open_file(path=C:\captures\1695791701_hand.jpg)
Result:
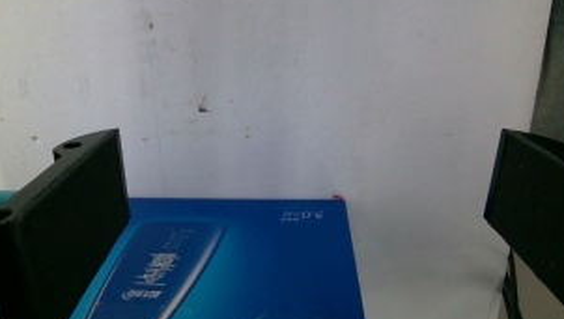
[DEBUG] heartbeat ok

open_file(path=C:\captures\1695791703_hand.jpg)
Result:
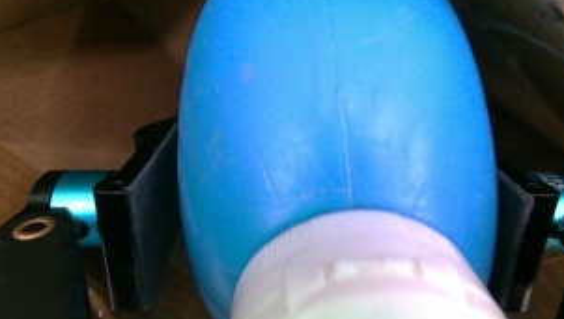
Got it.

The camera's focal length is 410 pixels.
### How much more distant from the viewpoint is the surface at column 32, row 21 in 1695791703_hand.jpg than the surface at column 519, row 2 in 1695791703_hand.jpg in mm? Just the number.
66

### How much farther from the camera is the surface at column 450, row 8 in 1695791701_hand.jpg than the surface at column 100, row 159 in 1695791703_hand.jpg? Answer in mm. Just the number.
190

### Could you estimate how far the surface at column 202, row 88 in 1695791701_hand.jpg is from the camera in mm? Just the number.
325

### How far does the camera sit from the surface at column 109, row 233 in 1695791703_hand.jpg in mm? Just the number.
70

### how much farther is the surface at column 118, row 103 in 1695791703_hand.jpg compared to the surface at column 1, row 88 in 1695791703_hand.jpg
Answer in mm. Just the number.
34

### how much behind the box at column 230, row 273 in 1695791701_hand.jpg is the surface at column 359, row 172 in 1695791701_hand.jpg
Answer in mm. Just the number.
88

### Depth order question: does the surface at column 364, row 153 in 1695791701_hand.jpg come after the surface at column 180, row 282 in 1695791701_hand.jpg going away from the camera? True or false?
True.

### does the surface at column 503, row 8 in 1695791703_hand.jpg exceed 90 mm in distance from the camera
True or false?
False.

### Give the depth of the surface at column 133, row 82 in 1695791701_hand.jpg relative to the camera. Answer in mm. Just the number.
326

